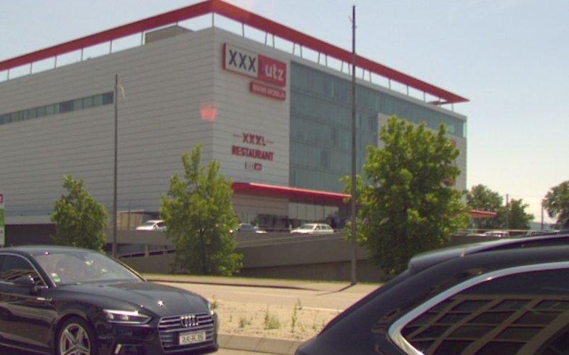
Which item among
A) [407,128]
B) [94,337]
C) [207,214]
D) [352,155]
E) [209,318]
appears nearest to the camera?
[94,337]

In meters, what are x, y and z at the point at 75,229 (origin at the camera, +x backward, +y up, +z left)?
(-49.57, -3.48, 14.68)

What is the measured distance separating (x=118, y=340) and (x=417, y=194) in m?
28.2

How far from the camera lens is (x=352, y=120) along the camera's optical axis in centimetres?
3157

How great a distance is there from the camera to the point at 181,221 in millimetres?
42500

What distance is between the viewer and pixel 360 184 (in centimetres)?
3664

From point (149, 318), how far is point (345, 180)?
1186 inches

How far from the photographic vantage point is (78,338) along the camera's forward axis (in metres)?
7.37

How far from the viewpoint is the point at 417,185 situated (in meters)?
35.4

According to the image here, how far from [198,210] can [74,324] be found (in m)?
34.4

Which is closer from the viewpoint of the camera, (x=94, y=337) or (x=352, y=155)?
(x=94, y=337)

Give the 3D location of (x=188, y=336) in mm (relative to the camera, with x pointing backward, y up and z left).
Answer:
(-7553, -1638, 1015)

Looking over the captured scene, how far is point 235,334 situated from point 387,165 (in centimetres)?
2568

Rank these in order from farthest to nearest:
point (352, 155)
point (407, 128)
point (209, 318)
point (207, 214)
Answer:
point (207, 214)
point (407, 128)
point (352, 155)
point (209, 318)

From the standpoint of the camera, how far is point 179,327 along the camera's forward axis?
7.55m

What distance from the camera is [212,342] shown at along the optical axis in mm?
7795

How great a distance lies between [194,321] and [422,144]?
29.0m

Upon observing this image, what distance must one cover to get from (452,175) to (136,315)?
28509 millimetres

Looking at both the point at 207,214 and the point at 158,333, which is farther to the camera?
the point at 207,214

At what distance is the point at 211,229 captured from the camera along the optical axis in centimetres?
4197

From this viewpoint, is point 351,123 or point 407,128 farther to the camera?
point 407,128

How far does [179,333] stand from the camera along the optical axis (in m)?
7.43

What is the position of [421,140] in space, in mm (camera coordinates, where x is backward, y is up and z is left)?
(-36064, 1682, -6361)
